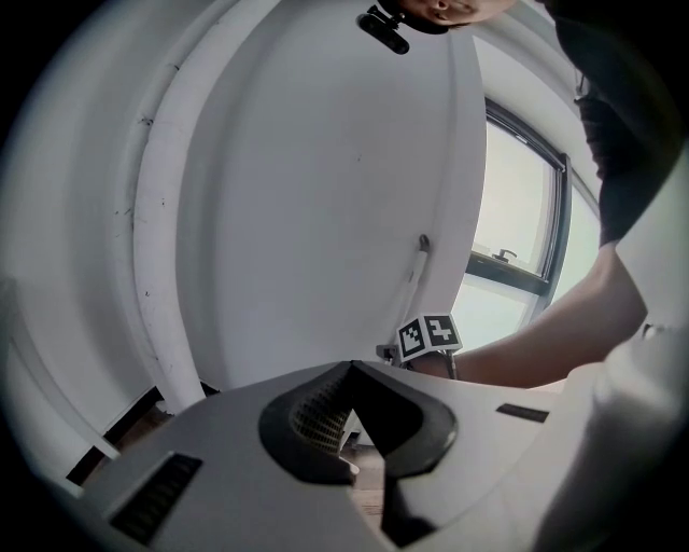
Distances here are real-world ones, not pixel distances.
Next, the distance between point 373,181 and point 408,285.
Answer: 25 centimetres.
Estimate the real-world distance between point 259,178 and point 233,339.
Answer: 51 centimetres.
how far apart point 351,183 and point 431,308
Answer: 35 centimetres.
How far back from the lens is point 255,359?
Answer: 49 centimetres.
